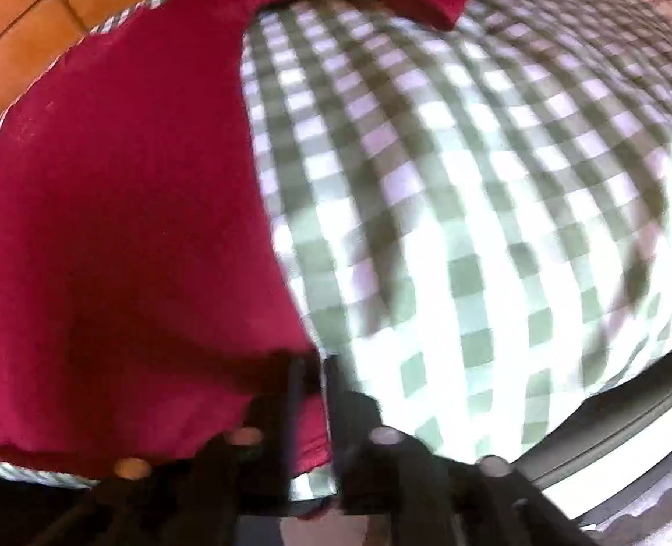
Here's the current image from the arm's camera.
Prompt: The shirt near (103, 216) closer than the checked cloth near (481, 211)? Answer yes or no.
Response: no

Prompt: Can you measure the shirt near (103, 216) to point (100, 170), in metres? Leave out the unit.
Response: 0.04

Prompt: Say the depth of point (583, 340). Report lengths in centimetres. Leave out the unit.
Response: 12

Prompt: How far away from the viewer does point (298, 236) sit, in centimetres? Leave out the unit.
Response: 14

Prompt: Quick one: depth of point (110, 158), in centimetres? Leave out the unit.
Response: 17

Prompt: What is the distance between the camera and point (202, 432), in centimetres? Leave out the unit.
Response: 11

